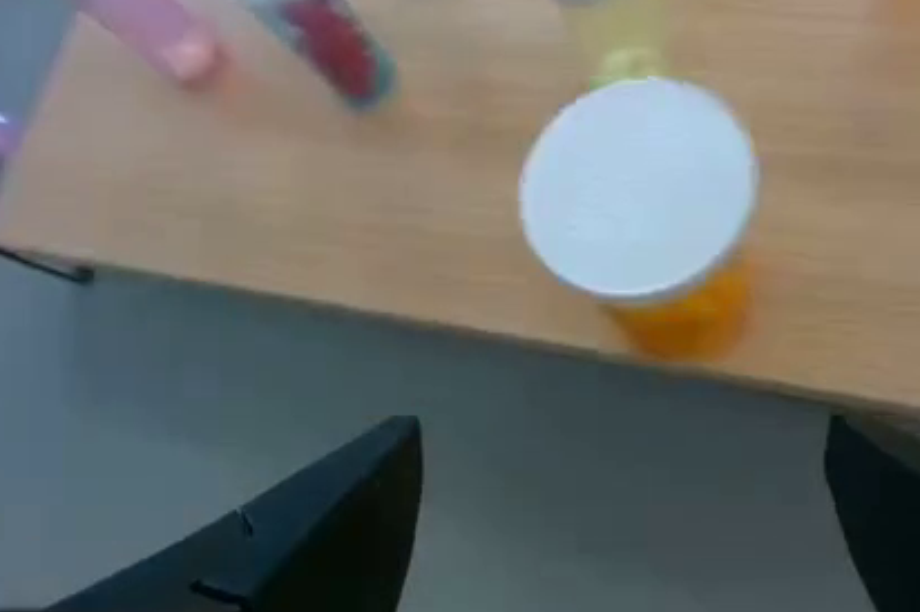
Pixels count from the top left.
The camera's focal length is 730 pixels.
Is the robot's tool lined up with the white cap at 639,197, allowing 1.9 centimeters of error? Answer: Nope
How far away along the pointing direction is the white cap at 639,197 from the gripper fingertips in cm? Answer: 3.7
